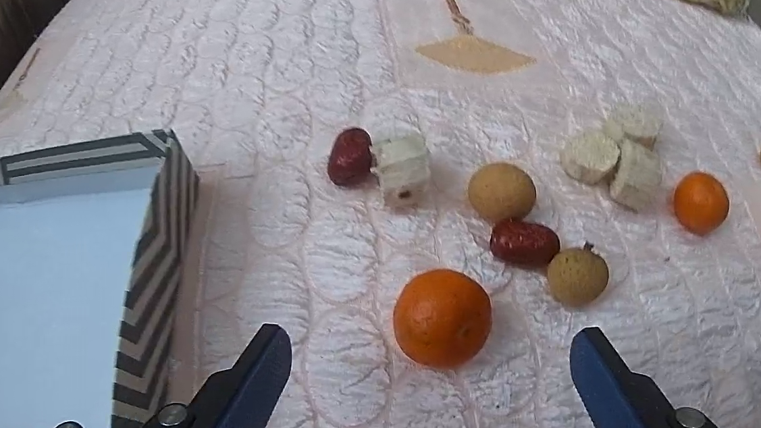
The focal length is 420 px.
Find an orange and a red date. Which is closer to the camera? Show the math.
Orange: at (440, 312), depth: about 12.5 cm
Red date: at (519, 242), depth: about 15.9 cm
Comparison: 12.5 < 15.9
Closer: orange
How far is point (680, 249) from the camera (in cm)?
18.2
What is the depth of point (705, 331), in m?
0.159
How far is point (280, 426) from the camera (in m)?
0.127
